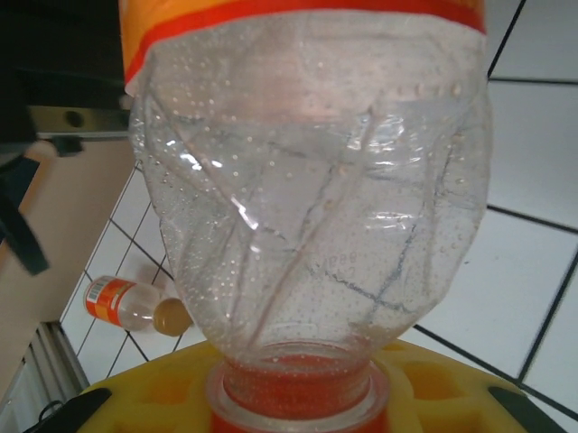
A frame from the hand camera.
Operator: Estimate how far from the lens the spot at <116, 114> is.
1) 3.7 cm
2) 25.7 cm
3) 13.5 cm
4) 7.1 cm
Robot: 3
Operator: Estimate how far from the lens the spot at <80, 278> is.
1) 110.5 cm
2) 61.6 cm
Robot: 2
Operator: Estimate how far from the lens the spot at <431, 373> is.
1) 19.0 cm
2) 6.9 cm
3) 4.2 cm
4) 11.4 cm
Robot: 2
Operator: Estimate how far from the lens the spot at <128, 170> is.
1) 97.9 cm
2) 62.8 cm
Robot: 2
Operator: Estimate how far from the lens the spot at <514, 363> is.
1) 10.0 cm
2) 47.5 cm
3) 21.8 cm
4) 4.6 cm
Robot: 3
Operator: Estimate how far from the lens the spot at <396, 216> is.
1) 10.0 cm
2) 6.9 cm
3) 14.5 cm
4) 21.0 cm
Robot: 2
